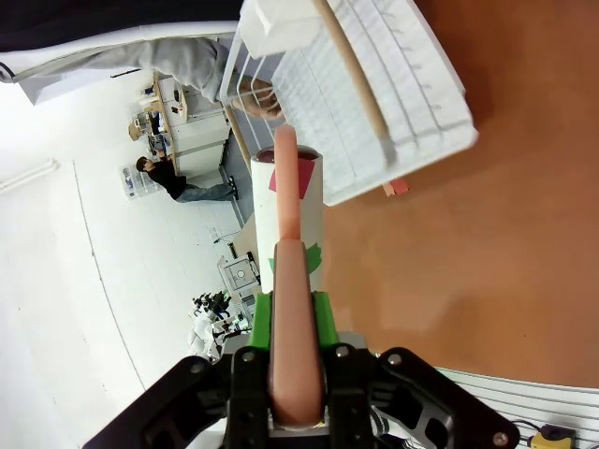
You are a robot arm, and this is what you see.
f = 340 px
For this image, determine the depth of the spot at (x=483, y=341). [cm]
From where the picture was taken, the spot at (x=483, y=341) is about 46 cm away.
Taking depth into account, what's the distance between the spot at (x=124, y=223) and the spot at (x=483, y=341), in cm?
Between the spot at (x=124, y=223) and the spot at (x=483, y=341), the distance is 507 cm.
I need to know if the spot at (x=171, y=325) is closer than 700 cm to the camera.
yes
